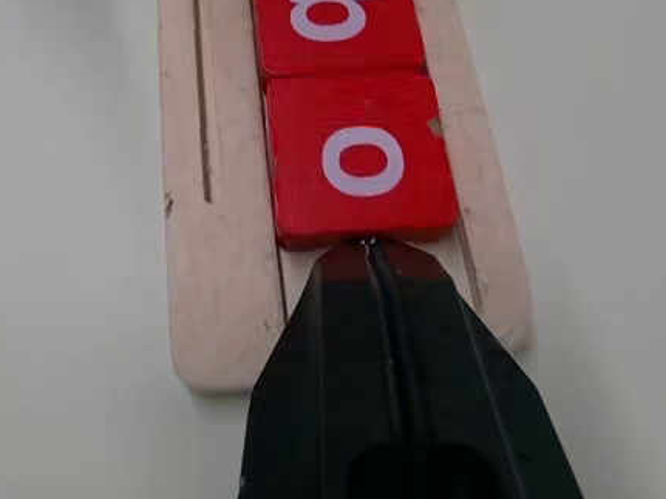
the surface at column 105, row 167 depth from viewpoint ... 120 millimeters
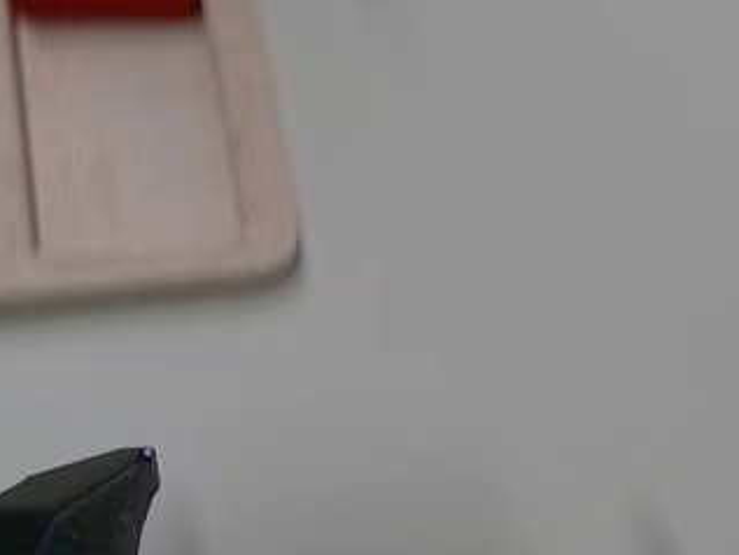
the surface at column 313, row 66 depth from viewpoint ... 186 millimeters
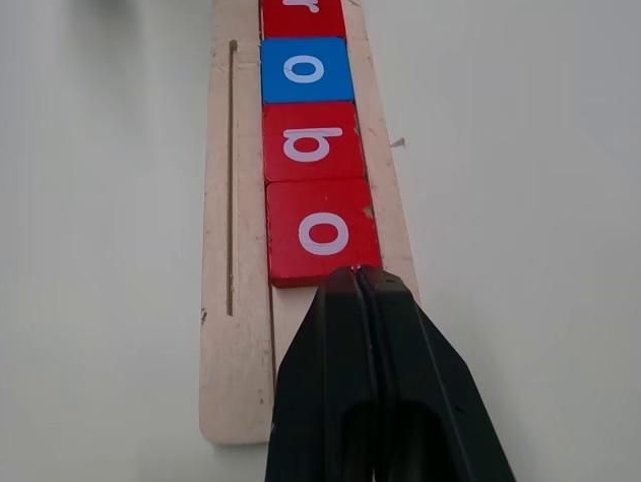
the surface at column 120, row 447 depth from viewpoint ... 104 millimeters
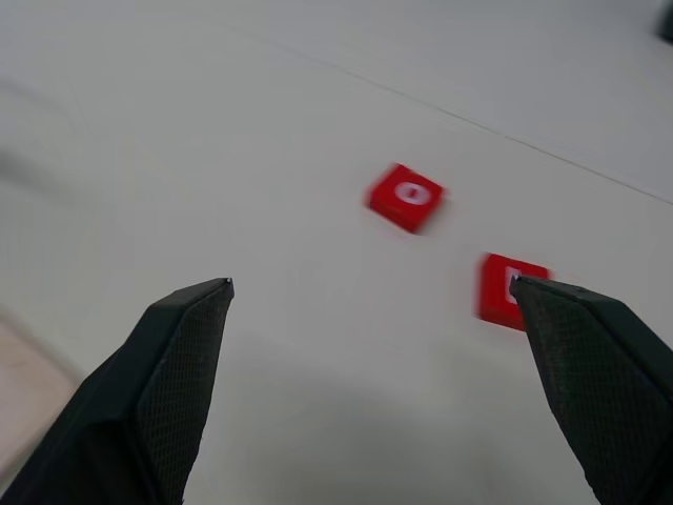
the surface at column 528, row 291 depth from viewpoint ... 98 millimeters
